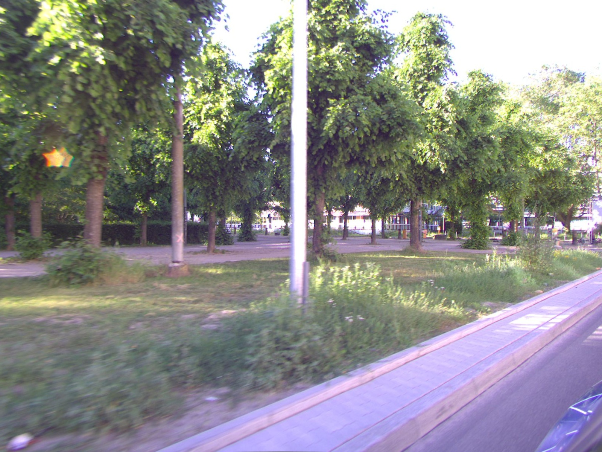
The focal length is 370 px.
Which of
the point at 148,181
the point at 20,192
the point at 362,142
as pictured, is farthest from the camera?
the point at 148,181

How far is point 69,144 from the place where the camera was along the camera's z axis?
7.58 metres

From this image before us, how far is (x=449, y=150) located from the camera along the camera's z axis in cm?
1706

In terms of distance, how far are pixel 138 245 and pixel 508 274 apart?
19803 millimetres

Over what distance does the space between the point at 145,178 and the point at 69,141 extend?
13.2m

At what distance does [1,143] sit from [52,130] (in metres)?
3.81

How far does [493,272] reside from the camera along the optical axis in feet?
27.8

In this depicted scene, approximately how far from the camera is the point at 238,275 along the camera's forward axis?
9530 mm

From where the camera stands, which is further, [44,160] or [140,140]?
[140,140]

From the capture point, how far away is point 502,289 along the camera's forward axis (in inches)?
277

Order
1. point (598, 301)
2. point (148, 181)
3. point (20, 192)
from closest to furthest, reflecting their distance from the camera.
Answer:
point (598, 301) < point (20, 192) < point (148, 181)

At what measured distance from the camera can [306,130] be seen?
4.13 metres

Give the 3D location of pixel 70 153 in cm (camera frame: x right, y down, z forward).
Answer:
(-499, -151, 780)

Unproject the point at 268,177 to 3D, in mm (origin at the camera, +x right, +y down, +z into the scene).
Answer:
(-1862, -2644, 21287)

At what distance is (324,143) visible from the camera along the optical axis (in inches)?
454

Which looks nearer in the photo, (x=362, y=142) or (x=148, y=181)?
(x=362, y=142)

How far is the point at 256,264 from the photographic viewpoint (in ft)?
37.8

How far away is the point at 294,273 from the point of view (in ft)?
32.9

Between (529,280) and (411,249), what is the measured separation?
8.72 m

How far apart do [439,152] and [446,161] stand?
748mm

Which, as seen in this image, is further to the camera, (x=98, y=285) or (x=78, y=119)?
(x=98, y=285)

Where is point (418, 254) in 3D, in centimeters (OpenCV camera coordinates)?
(494, 114, 1598)

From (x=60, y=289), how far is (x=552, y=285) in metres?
9.95
